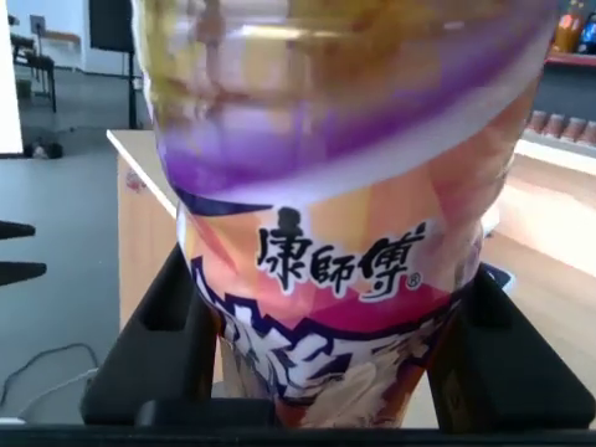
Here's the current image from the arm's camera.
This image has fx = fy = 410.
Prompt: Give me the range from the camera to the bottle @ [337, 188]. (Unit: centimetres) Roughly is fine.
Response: around 6cm

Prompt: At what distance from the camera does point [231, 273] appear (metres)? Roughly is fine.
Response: around 0.07m

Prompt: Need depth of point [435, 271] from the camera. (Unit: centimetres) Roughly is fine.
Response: around 7cm

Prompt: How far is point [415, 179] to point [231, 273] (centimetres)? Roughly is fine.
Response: around 3cm

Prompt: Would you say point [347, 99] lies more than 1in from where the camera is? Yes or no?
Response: yes

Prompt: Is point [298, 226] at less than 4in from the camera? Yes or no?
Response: yes

